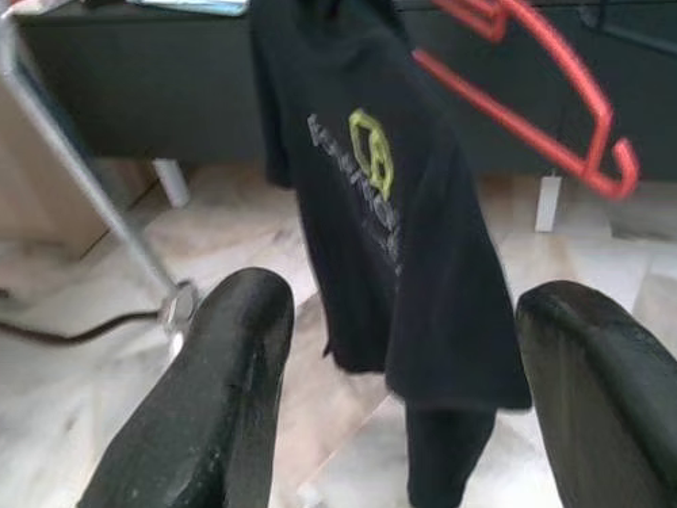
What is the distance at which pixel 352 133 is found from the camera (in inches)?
17.42

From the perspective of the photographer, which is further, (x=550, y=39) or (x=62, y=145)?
(x=62, y=145)

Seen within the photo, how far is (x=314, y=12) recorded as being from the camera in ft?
1.39

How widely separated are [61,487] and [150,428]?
3.268 feet

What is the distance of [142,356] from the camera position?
3.502 feet

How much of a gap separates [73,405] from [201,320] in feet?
3.46

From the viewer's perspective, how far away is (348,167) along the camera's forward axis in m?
0.48

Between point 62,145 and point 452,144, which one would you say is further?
point 62,145

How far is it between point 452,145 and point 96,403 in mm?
899

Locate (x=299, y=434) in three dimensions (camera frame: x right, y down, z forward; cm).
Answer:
(-6.5, 30.6, 92.7)

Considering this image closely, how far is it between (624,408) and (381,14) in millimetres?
360

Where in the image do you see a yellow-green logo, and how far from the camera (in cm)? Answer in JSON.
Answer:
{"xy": [370, 156], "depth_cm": 42.5}

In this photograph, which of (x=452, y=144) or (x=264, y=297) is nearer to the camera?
(x=264, y=297)

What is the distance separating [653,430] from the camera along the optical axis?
60 millimetres

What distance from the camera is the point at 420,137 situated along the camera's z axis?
1.160 ft

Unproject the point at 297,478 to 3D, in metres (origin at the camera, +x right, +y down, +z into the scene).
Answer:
(-0.066, 0.360, 0.870)

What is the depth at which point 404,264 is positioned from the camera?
39.1cm

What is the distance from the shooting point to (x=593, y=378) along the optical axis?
71mm
